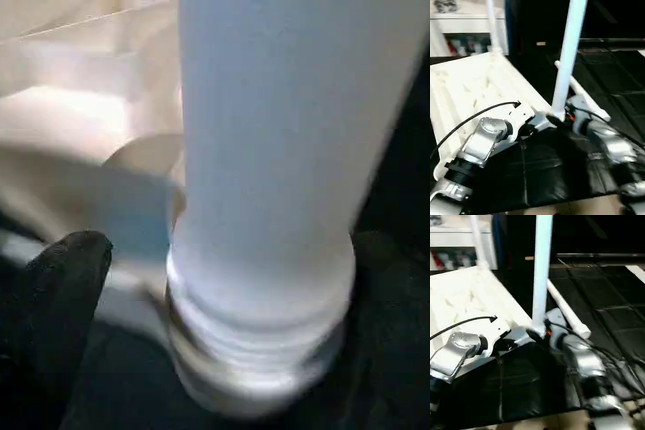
What's the distance between point [152, 344] and point [384, 156] in mm? Tell me briefly. Answer: Point [384, 156] lies at a distance from point [152, 344] of about 189 millimeters.
Give me the direct distance from point [184, 400] to point [399, 136]. In mm, please. Tell me briefly. Answer: Measured point to point, point [184, 400] and point [399, 136] are 226 millimeters apart.
What is the distance between the camera and point [184, 400] in mm? Tell me briefly. Answer: Relative to the camera, point [184, 400] sits at a depth of 127 millimeters.
Can you tell if point [399, 136] is more than 100 millimeters away from the camera? Yes or no? Answer: Yes
Point [384, 156] and point [152, 344]: which is further from the camera? Tell me briefly. Answer: Between point [384, 156] and point [152, 344], the one lying at greater depth is point [384, 156].
